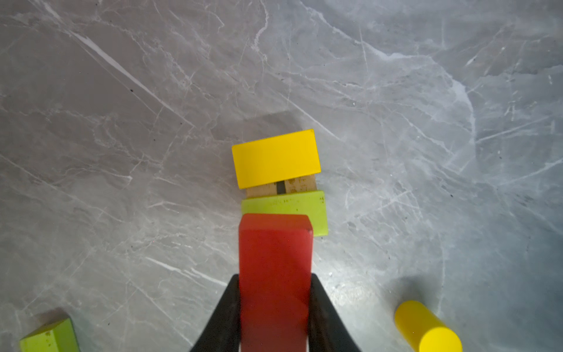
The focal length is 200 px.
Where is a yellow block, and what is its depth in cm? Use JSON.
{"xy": [280, 158], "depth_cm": 14.2}
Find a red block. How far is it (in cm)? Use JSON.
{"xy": [274, 237], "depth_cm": 7.8}
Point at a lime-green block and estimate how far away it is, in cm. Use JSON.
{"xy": [305, 203], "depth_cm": 14.1}
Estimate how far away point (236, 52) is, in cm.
17.2
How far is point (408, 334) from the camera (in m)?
0.150
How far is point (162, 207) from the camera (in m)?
0.172
